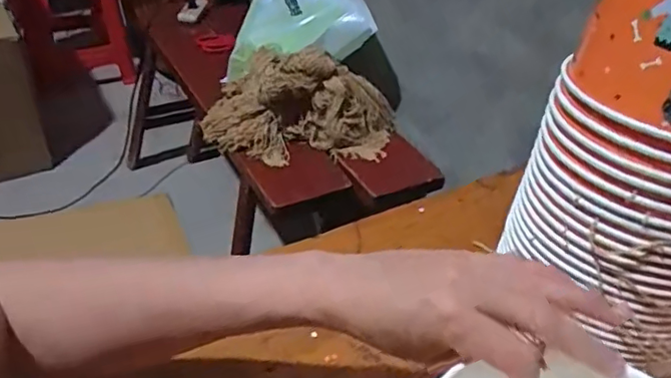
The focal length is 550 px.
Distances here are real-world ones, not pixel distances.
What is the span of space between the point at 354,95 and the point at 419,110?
12.03 inches

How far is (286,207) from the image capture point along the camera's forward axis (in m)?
0.991

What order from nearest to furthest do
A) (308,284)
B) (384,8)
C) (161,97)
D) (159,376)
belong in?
(308,284) < (159,376) < (384,8) < (161,97)

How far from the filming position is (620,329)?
398 mm

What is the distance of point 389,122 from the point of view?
3.645ft

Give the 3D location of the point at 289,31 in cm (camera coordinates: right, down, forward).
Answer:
(-9.9, -34.1, 119.4)

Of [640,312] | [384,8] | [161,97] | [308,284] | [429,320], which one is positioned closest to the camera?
[429,320]

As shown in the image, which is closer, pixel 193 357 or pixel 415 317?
pixel 415 317

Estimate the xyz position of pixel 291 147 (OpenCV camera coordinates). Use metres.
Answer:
(-0.085, -0.080, 1.074)

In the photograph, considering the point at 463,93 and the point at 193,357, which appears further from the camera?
the point at 463,93

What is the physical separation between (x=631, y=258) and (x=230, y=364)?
0.302m

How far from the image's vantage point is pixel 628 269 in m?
0.369

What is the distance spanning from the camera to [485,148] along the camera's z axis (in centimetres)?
130.0

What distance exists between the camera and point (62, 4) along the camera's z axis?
228.7cm

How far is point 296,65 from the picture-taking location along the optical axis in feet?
3.295

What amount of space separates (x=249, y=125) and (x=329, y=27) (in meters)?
0.298

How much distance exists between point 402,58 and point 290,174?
0.406m

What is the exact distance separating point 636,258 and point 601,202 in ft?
0.141

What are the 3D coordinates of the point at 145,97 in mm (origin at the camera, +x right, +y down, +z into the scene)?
(-747, -359, 2159)

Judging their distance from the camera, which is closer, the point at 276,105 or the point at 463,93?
the point at 276,105

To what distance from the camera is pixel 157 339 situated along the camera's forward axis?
0.327m

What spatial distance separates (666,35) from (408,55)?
950mm

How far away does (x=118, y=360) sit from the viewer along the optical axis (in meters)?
0.330
